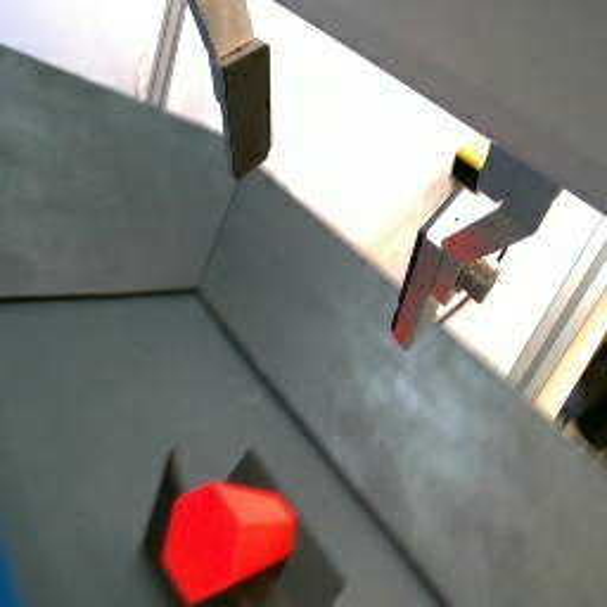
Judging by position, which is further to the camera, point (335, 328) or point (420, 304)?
point (335, 328)

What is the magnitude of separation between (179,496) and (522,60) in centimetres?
25.3

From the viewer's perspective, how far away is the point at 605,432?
1230 millimetres

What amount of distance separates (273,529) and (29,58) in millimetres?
461

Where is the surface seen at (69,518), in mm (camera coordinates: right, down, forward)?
(-165, 116, 268)

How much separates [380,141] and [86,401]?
53.5 cm

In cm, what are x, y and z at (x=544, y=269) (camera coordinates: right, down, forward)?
(34.3, -3.8, 50.9)

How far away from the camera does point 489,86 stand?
0.068 meters

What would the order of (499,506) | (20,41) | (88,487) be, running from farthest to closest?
(20,41), (499,506), (88,487)

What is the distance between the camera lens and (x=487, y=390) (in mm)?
452

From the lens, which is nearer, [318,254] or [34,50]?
[318,254]

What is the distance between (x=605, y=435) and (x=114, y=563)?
4.988 ft

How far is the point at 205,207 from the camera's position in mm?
596

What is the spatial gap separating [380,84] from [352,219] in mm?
181

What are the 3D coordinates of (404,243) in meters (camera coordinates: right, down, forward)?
(0.181, -0.079, 0.621)

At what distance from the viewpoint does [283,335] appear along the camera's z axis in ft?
1.699

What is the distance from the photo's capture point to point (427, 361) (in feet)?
1.559

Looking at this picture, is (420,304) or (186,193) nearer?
(420,304)

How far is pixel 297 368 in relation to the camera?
49.5 centimetres

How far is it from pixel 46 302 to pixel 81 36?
0.652m

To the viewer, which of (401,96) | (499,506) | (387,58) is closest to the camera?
(387,58)

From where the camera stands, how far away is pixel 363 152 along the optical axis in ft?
2.167

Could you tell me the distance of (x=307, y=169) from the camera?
28.47 inches
